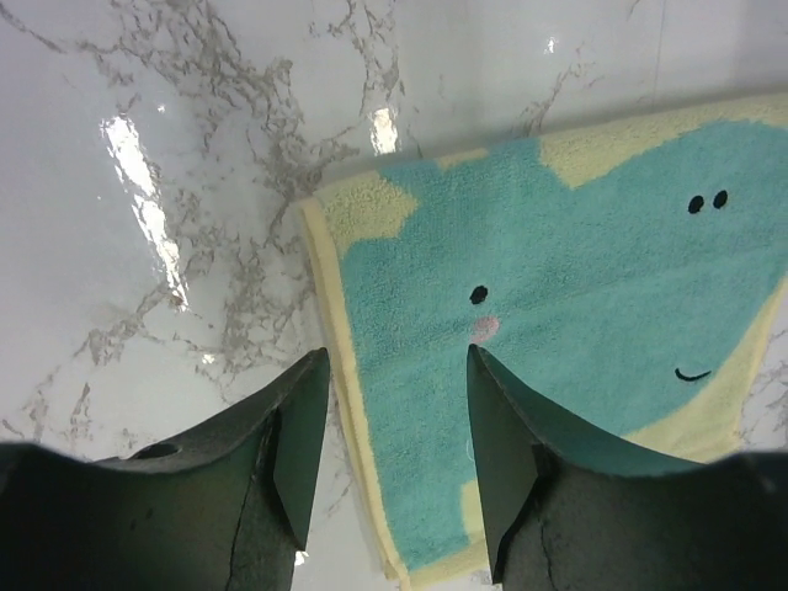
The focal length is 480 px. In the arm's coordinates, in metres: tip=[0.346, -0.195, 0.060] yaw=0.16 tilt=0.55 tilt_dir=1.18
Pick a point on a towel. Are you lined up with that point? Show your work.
Towel: pixel (611, 255)
Where the gripper would land: (365, 307)
Error right in the image: about 0.115 m
Error up in the image: about 0.007 m
Image right, in the arm's axes = (cos(yaw), sin(yaw)) = (cos(0.16), sin(0.16)) = (0.987, 0.159)
Image up, in the arm's axes = (-sin(yaw), cos(yaw)) = (-0.159, 0.987)
Move = error right * image right + error up * image up = 0.115 * (0.987, 0.159) + 0.007 * (-0.159, 0.987) = (0.112, 0.025) m
Target = tip + move = (0.346, -0.195) + (0.112, 0.025) = (0.458, -0.170) m
Distance to move = sqrt(0.112^2 + 0.025^2) = 0.115 m
Lined up (within 0.02 m)? 0.115 >= 0.02, so no
